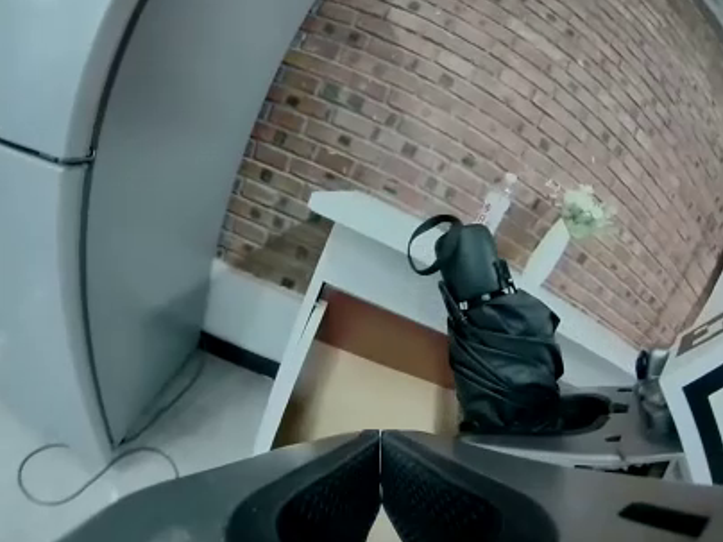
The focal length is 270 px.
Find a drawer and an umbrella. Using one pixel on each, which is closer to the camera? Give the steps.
Drawer: at (351, 380), depth ≈ 39.9 cm
Umbrella: at (496, 337), depth ≈ 14.5 cm
Comparison: 14.5 < 39.9
Closer: umbrella
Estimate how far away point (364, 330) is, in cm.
39.6
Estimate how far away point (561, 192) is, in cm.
74.2
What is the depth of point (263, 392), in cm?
87.7
